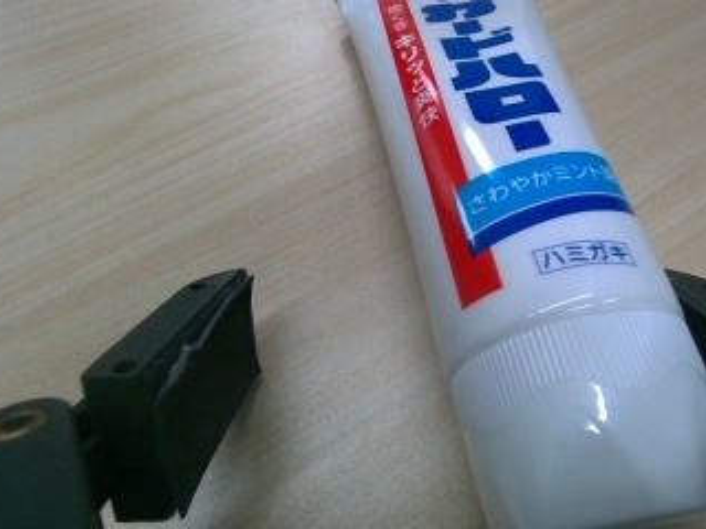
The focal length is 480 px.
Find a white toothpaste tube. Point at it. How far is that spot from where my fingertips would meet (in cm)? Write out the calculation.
Where the fingertips would meet: pixel (440, 296), depth ≈ 11.4 cm
White toothpaste tube: pixel (603, 444), depth ≈ 5.7 cm
Forward = object depth - fingertip depth = 5.7 - 11.4 = -5.7 cm
Right of the fingertips ≈ 1.5 cm
Down from the fingertips ≈ 1.4 cm
Distance = √(forward² + right² + down²) = √((-5.7)² + 1.5² + 1.4²) = 6.1 cm
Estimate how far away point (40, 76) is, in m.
0.146
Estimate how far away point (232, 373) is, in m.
0.082
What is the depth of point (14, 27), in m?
0.157
